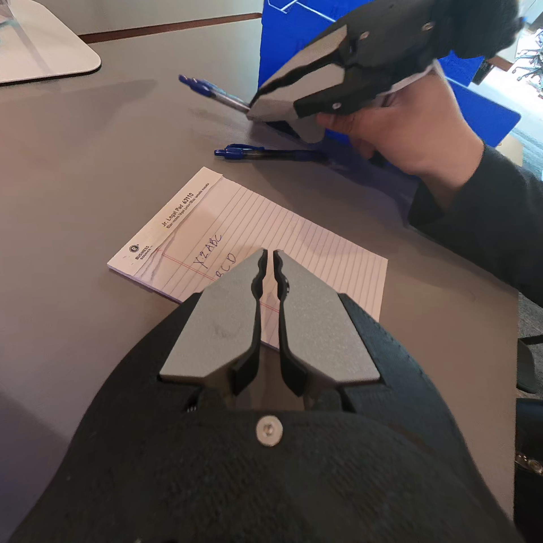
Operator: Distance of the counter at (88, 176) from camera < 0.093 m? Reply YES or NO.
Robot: NO.
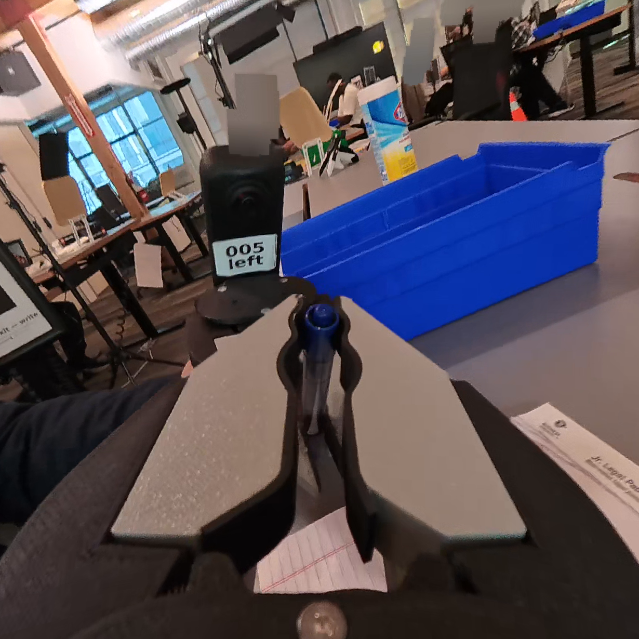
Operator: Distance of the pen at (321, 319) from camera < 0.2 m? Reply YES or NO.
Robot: YES.
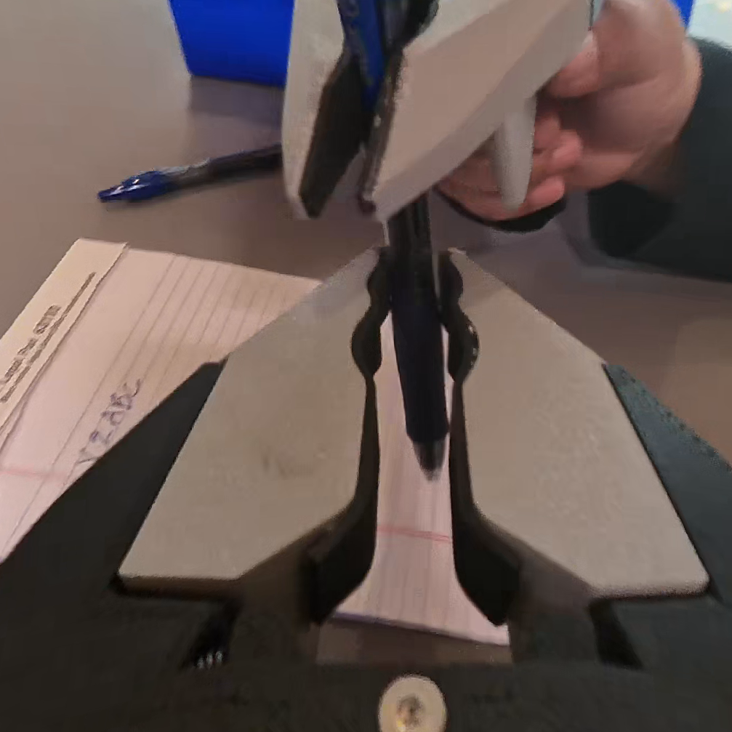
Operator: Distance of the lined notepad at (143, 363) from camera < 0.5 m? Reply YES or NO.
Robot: YES.
